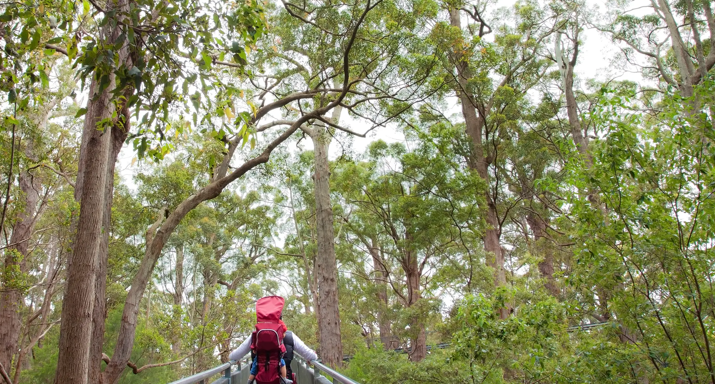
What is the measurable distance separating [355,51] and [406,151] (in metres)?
6.31

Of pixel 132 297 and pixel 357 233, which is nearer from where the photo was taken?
pixel 132 297

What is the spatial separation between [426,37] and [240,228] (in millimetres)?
14694

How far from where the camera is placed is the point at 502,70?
13.7 m

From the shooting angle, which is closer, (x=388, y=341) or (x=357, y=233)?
(x=357, y=233)

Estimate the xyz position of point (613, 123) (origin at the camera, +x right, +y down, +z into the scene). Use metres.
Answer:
(2.50, -0.69, 5.58)

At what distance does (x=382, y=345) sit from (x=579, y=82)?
9532mm

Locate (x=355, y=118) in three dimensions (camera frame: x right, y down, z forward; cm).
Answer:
(-11, -158, 1129)

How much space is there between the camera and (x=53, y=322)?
41.0 feet

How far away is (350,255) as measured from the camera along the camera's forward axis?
23225 mm

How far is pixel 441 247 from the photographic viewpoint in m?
17.1

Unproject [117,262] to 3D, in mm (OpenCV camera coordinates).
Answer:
(-5705, 1673, 11636)

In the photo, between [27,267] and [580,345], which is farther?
[27,267]

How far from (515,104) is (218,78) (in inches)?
480

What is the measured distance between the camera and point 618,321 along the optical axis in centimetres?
615

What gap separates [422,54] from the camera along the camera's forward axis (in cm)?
898

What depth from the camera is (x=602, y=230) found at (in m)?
5.86

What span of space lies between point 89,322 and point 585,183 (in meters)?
4.99

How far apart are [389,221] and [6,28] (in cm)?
1340

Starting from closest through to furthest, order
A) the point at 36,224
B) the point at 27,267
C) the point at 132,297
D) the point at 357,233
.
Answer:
the point at 132,297
the point at 27,267
the point at 36,224
the point at 357,233

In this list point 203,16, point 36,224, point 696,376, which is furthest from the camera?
point 36,224

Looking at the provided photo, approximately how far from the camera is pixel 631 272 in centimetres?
577

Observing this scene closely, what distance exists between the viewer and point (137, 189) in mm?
13228
